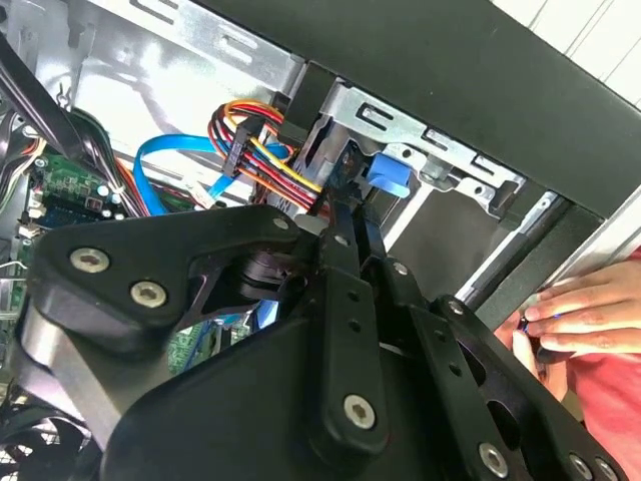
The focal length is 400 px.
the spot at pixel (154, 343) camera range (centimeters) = 6.8
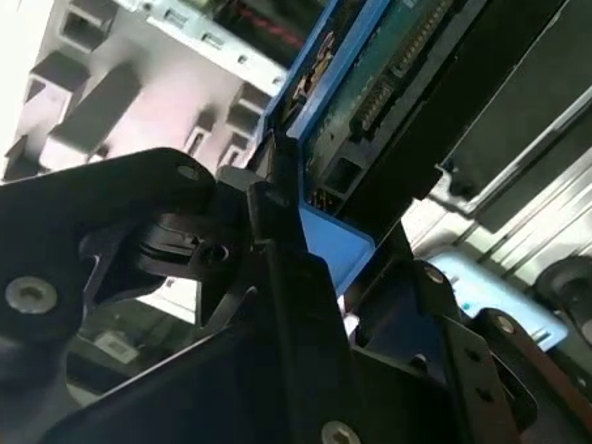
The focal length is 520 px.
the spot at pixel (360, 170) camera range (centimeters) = 12.8
